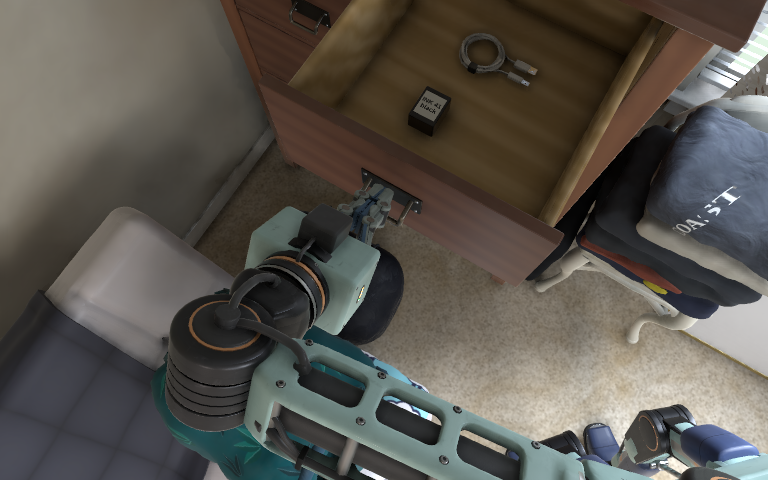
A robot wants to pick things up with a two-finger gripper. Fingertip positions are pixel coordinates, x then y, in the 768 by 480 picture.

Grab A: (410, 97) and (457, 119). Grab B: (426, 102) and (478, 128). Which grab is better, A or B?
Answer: A

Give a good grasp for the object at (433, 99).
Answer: [[410, 105], [448, 125]]

